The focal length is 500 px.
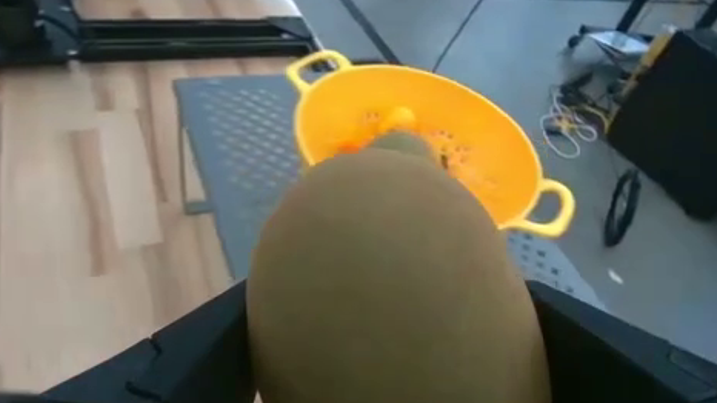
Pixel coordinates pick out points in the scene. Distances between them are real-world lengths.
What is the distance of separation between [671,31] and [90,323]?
270.8 centimetres

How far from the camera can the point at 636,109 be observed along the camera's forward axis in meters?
2.264

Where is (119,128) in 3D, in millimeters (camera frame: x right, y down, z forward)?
(-274, -83, 568)

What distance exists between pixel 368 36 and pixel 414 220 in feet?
8.948

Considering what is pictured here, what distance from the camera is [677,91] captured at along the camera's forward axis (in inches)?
82.56

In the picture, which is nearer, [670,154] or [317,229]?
[317,229]

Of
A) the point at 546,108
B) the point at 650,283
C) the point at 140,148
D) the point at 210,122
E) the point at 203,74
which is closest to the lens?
the point at 210,122

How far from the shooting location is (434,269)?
8.4 centimetres

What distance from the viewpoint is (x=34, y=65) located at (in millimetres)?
598

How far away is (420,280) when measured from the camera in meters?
0.083

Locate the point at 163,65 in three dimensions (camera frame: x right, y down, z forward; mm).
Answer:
(-261, -182, 667)

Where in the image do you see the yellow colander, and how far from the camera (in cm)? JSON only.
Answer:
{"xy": [483, 163], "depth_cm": 34.8}

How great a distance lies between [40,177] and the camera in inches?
19.48

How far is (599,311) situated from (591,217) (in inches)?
84.15

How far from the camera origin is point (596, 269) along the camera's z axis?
1.826 meters

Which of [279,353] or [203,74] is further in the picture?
[203,74]

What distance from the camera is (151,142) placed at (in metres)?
0.565

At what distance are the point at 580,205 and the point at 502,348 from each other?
7.139 feet
